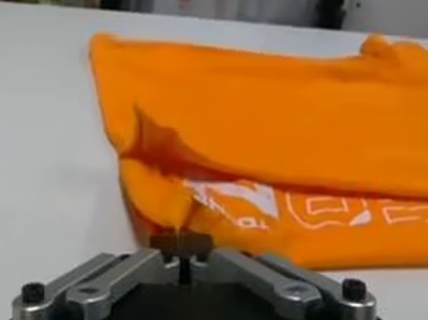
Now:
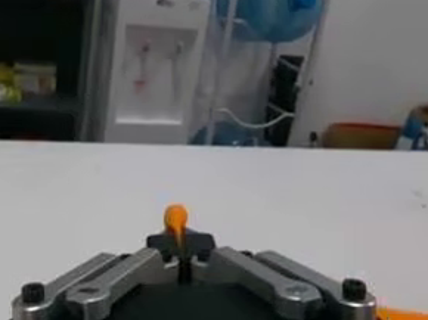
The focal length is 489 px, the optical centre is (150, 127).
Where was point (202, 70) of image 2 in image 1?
out of view
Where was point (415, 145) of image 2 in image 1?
out of view
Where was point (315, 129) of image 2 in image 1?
hidden
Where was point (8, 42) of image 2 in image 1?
out of view
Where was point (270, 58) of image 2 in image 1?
out of view
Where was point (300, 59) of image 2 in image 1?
out of view
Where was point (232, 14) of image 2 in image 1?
out of view
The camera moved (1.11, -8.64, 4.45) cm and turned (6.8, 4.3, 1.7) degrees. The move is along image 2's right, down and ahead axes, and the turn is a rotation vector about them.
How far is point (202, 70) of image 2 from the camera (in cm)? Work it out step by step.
In image 1: out of view, so can't triangulate
Estimated depth ≈ 196.2 cm
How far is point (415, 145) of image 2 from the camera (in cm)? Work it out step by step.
In image 1: out of view, so can't triangulate
Estimated depth ≈ 203.8 cm
